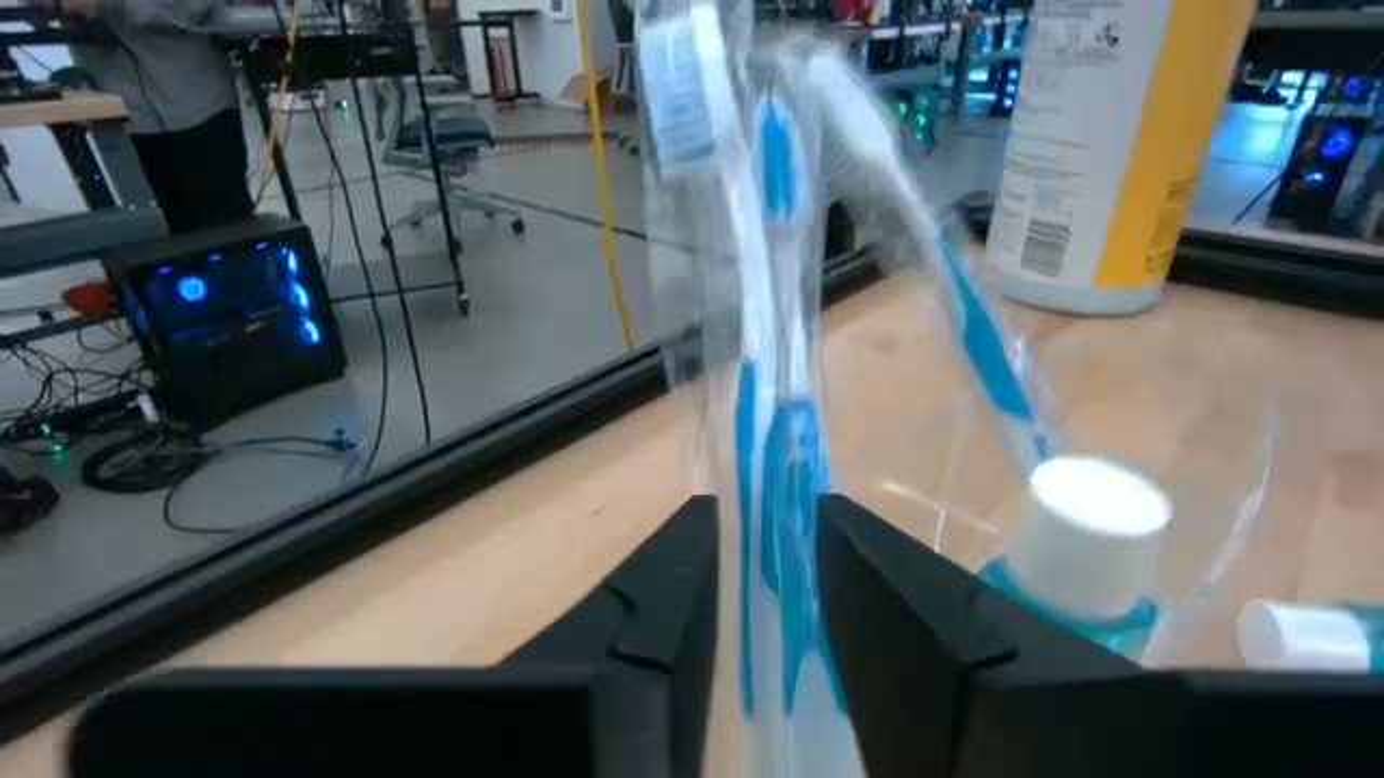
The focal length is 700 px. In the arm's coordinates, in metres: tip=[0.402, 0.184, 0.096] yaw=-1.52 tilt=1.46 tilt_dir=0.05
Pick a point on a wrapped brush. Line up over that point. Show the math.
Wrapped brush: pixel (762, 411)
Where the gripper would land: (757, 625)
Error right in the image ~ 0.001 m
Error up in the image ~ 0.019 m
Image right, in the arm's axes = (cos(yaw), sin(yaw)) = (cos(-1.52), sin(-1.52)) = (0.051, -0.999)
Image up, in the arm's axes = (-sin(yaw), cos(yaw)) = (0.999, 0.051)
Move = error right * image right + error up * image up = 0.001 * (0.051, -0.999) + 0.019 * (0.999, 0.051) = (0.019, 0.000) m
Goal = tip + move = (0.402, 0.184) + (0.019, 0.000) = (0.421, 0.184) m
Distance to move = sqrt(0.019**2 + 0.000**2) = 0.019 m
Lined up before moving (within 0.02 m)? 0.019 < 0.02, so yes
